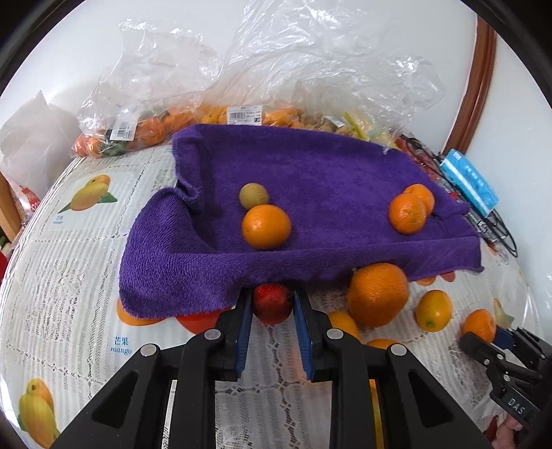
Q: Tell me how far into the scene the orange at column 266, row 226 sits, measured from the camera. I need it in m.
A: approximately 0.138 m
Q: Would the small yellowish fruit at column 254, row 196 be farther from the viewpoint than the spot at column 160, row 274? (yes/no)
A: yes
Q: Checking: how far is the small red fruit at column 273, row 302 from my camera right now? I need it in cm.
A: approximately 10.7 cm
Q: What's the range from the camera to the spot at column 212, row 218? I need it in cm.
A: approximately 16.6 cm
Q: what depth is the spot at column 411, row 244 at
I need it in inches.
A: approximately 5.4 in
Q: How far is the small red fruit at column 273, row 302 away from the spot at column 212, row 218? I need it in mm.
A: approximately 91 mm
